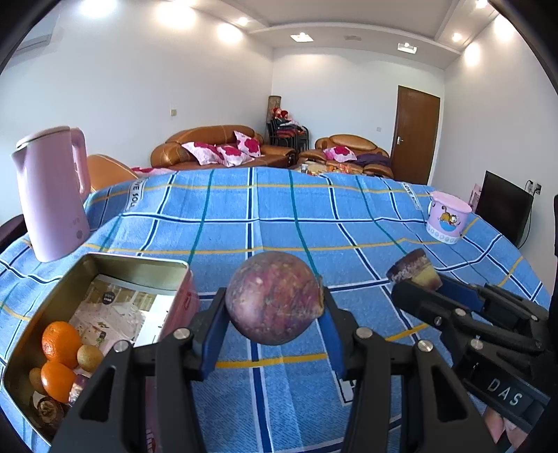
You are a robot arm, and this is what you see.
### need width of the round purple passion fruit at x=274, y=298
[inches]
The estimated width of the round purple passion fruit at x=274, y=298 is 1.8 inches.

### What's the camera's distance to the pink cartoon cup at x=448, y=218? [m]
The pink cartoon cup at x=448, y=218 is at a depth of 0.311 meters.

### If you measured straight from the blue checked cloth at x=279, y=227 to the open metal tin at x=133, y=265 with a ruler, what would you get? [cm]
The open metal tin at x=133, y=265 lies at a distance from the blue checked cloth at x=279, y=227 of about 21.9 centimeters.

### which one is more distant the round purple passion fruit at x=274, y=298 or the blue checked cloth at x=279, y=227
Measured from the camera, the farther of the round purple passion fruit at x=274, y=298 and the blue checked cloth at x=279, y=227 is the blue checked cloth.

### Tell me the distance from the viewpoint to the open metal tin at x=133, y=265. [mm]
The open metal tin at x=133, y=265 appears at a camera distance of 188 millimeters.

